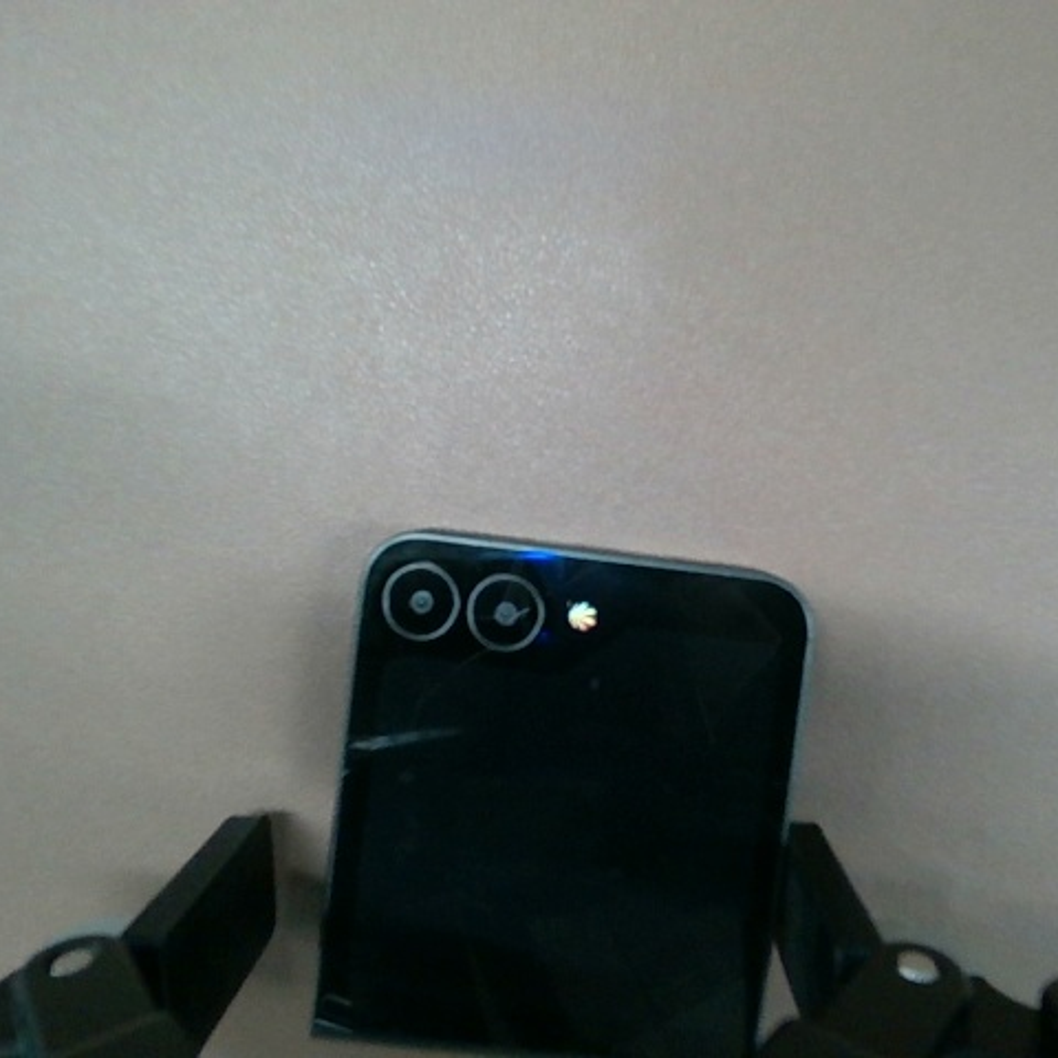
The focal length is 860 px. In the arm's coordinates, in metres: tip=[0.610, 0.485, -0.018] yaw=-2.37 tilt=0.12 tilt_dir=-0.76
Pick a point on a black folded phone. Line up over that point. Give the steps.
Black folded phone: pixel (565, 796)
Where the gripper would land: (531, 842)
Gap right in the image ≈ 0.008 m
Gap up in the image ≈ 0.016 m
Image right, in the arm's axes = (cos(yaw), sin(yaw)) = (cos(-2.37), sin(-2.37)) = (-0.717, -0.697)
Image up, in the arm's axes = (-sin(yaw), cos(yaw)) = (0.697, -0.717)
Move = gap right · image right + gap up · image up = 0.008 · (-0.717, -0.697) + 0.016 · (0.697, -0.717) = (0.005, -0.017) m
Target = tip + move = (0.610, 0.485) + (0.005, -0.017) = (0.615, 0.468) m
Distance to move = √(0.005² + (-0.017)²) = 0.018 m
Lined up already (within 0.02 m)? 0.018 < 0.02, so yes
